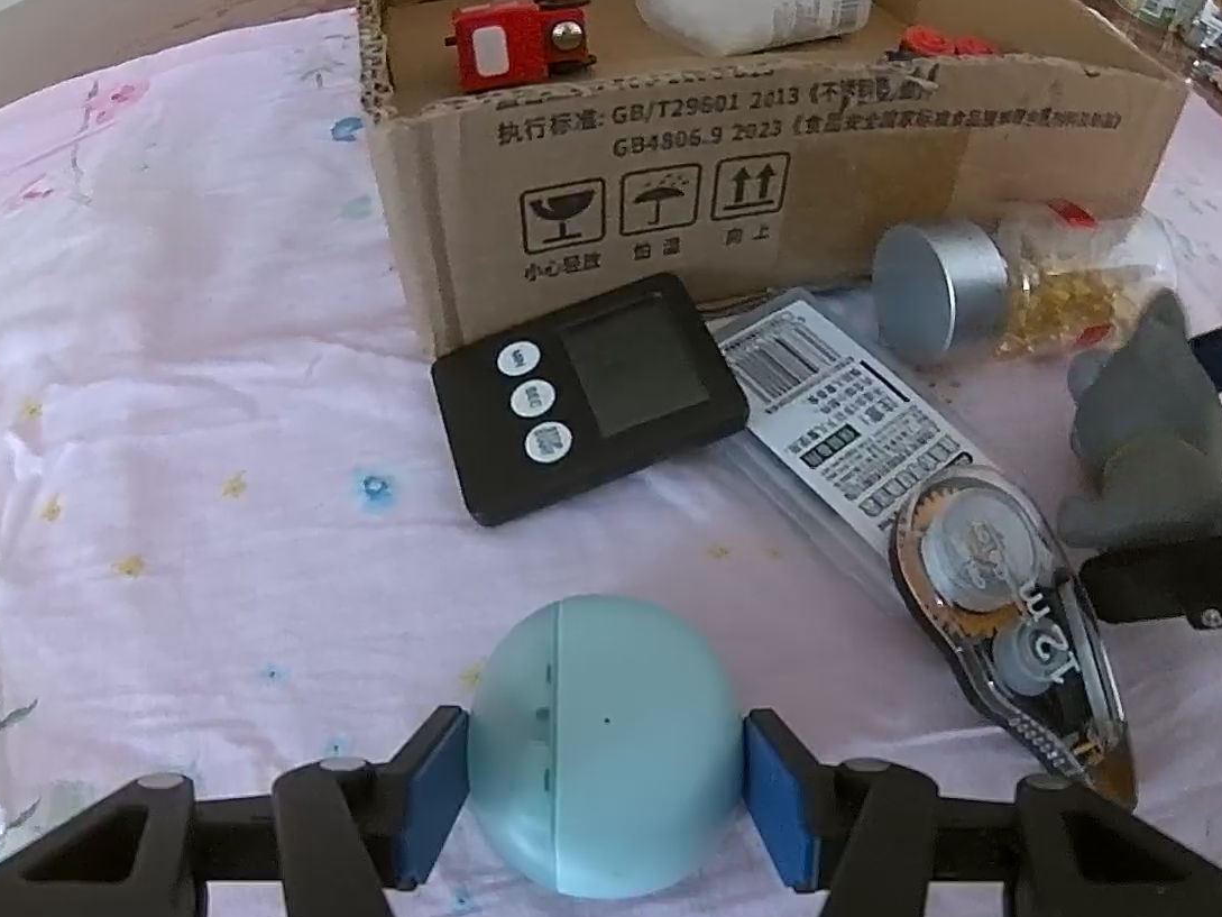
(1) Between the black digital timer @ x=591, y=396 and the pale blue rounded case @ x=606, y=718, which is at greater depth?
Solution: black digital timer
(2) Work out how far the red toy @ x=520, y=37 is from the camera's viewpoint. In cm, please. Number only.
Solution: 24.9
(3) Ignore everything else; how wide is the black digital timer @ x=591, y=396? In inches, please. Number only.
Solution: 2.7
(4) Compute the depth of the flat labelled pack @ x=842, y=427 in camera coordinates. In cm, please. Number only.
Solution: 19.7
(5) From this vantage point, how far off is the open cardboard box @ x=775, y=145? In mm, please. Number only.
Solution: 184
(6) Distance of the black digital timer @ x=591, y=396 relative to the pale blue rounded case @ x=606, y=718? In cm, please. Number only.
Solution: 8.5
